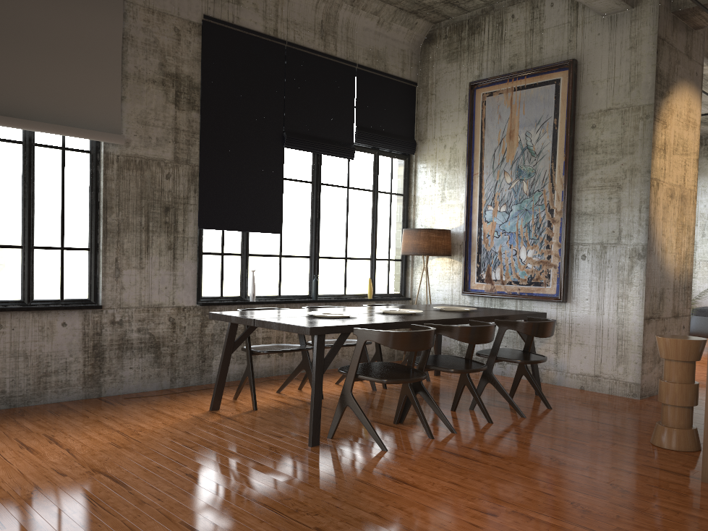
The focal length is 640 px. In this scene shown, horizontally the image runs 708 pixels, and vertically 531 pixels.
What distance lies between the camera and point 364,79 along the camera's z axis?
9513 mm

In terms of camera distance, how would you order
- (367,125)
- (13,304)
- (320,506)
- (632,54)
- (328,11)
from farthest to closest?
(367,125) → (328,11) → (632,54) → (13,304) → (320,506)

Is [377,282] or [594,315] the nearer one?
[594,315]

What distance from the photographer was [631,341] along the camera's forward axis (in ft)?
25.2

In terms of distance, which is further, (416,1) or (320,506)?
(416,1)

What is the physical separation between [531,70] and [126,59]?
16.7 ft

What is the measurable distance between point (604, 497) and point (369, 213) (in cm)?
614

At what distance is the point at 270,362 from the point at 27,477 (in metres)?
4.24

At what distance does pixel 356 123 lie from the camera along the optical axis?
371 inches

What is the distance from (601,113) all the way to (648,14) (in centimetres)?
120

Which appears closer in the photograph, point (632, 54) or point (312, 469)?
point (312, 469)

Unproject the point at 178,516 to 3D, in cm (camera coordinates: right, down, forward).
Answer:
(-104, 149, 378)

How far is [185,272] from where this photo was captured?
24.9 ft

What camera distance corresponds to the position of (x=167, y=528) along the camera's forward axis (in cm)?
360

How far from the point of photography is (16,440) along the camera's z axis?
17.2 feet

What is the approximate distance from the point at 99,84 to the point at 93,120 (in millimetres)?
393

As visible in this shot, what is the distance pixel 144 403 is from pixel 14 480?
94.3 inches

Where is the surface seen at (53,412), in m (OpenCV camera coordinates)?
(-2.92, 1.43, 6.18)

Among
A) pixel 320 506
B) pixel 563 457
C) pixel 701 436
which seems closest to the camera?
pixel 320 506

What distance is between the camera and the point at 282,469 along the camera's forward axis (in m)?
4.69

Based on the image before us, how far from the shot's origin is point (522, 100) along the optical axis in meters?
8.82

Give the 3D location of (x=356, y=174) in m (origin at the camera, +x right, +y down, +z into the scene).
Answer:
(0.03, -1.34, 9.55)

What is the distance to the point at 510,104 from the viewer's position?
8.96m
